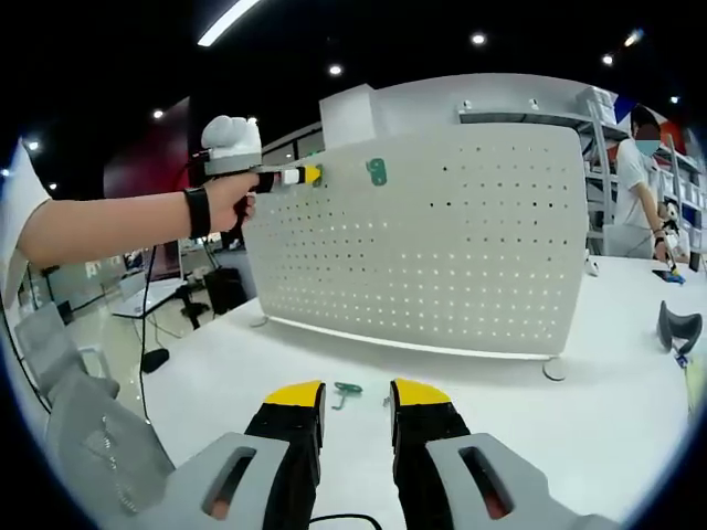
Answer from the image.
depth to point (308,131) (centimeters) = 342.8
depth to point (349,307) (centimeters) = 45.6
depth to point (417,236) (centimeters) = 34.6
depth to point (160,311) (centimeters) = 281.9
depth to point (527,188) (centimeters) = 24.0
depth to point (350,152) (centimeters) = 34.8
